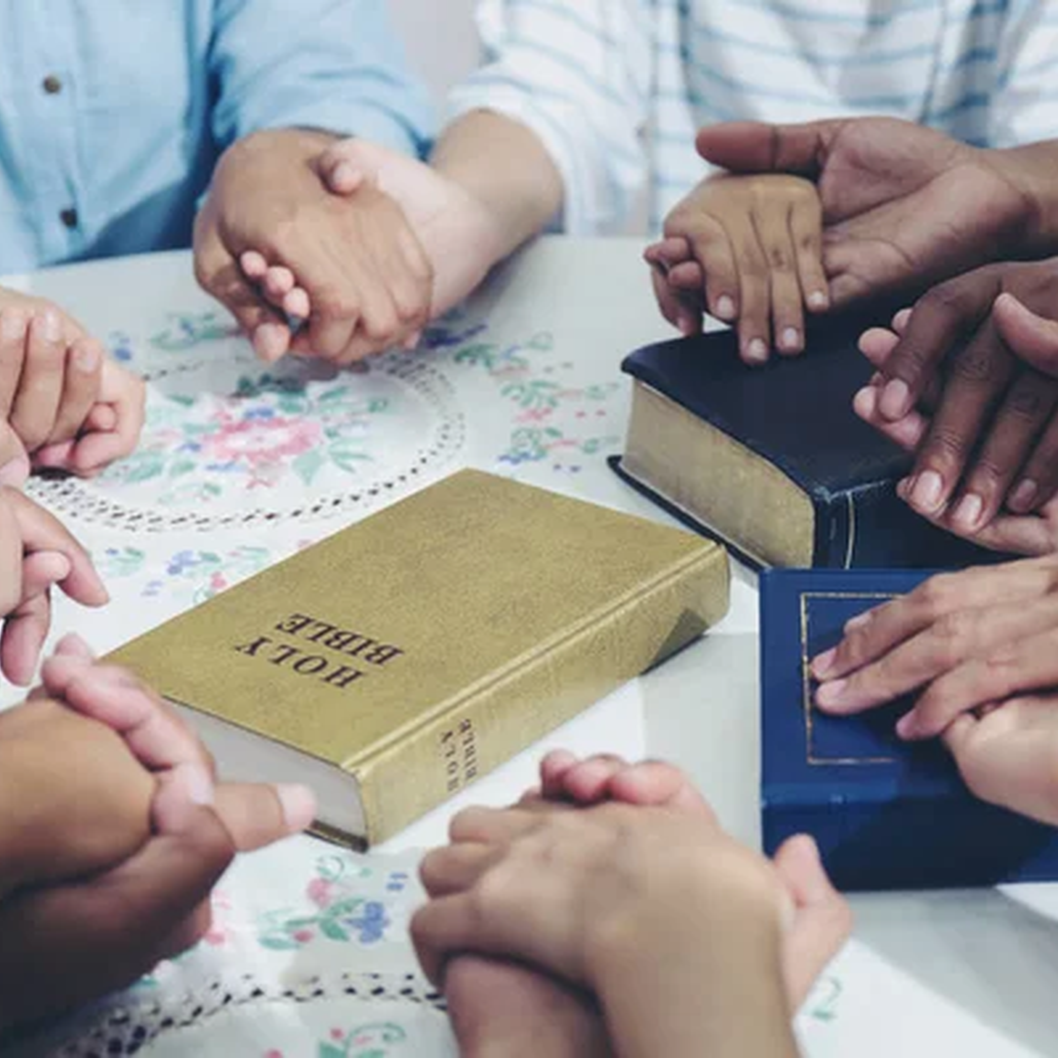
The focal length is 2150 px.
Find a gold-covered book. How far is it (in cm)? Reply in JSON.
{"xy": [429, 646], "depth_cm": 67.1}
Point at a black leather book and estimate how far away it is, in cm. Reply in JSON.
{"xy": [776, 456], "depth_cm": 74.3}
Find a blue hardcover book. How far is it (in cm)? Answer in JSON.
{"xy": [924, 789], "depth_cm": 61.5}
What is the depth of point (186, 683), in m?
0.650
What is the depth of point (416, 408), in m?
0.874
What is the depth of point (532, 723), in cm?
67.1
